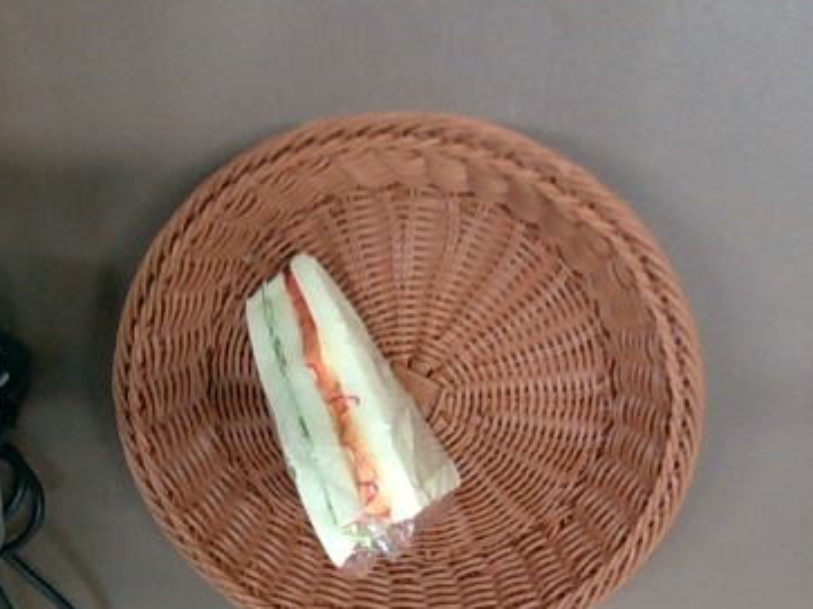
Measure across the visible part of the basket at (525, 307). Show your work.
Real size: about 28.9 cm
Opposite edges: (115, 387), (702, 387)
Apparent size = 702 - 115 = 587 px
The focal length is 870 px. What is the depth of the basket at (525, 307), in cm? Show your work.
Distance = focal length * real size / apparent size = 870 * 28.9 / 587 = 42.8 cm
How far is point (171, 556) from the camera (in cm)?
54.3
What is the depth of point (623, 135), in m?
0.426
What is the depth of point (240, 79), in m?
0.430
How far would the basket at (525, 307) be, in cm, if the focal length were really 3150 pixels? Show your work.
Distance = focal length * real size / apparent size = 3150 * 28.9 / 587 = 155.1 cm
